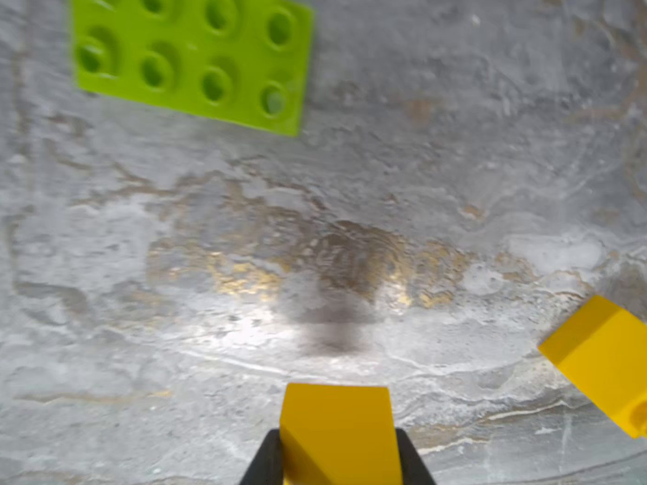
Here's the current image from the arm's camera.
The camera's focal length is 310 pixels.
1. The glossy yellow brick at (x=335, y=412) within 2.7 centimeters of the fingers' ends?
yes
